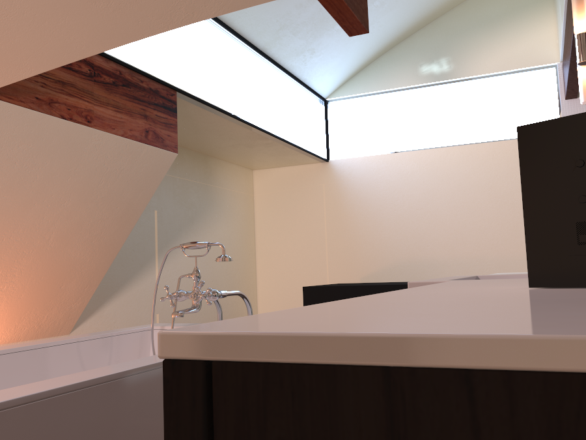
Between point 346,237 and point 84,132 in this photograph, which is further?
point 346,237

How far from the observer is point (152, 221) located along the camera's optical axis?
4.23 m

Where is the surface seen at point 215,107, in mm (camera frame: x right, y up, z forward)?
(-482, 699, 3627)

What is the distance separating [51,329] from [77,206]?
34.1 inches

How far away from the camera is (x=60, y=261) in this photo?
2.98 metres

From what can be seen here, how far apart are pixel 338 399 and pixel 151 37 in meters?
3.24

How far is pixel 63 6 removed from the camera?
1.97m

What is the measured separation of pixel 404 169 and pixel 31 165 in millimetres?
3422

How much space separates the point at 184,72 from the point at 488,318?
339 centimetres

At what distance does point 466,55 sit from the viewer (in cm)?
507

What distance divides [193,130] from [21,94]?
1909 mm

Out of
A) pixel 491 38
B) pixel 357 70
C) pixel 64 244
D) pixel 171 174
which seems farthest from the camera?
pixel 357 70

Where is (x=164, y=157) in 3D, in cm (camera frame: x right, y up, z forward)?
(-70, 34, 314)

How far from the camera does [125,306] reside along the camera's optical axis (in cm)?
390

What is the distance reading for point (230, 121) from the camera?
3941 mm

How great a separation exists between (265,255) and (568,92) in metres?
2.99

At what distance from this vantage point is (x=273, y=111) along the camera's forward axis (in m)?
4.53

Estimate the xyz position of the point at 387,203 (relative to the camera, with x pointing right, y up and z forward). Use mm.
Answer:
(855, 152, 5194)

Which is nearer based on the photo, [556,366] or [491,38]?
[556,366]

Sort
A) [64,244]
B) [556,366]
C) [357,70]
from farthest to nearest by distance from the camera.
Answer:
1. [357,70]
2. [64,244]
3. [556,366]

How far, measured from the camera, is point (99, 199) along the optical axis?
293 centimetres

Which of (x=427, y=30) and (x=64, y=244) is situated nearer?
(x=64, y=244)

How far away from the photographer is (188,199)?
15.4 feet
